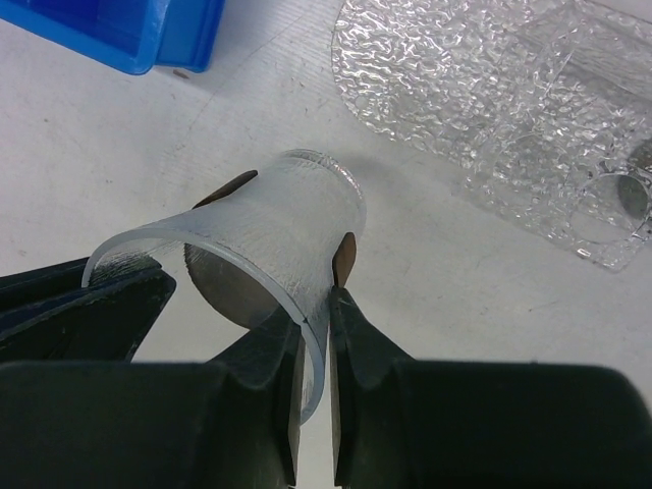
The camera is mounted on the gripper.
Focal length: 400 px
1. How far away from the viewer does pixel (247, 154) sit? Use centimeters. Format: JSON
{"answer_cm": 30.5}
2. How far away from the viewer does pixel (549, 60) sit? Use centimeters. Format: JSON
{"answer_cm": 25.4}
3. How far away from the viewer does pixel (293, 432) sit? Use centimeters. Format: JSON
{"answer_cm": 7.9}
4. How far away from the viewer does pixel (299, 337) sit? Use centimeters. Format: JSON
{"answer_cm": 9.4}
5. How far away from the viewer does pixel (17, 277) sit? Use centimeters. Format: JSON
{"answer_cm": 12.2}
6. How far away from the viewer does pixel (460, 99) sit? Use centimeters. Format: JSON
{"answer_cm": 27.0}
